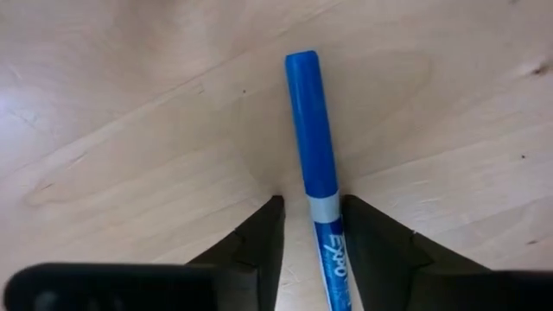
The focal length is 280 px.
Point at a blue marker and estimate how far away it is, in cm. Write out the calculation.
Pixel: (302, 61)
Edges: (304, 184), (336, 179)
Apparent size = √((336 − 304)² + (184 − 179)²) = 32 px
True size ≈ 1.0 cm
Distance = focal length × true size / apparent size = 280 × 1.0 / 32 = 8.8 cm
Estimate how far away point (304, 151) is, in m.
0.088
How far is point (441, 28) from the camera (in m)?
0.084
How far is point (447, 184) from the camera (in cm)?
10.3
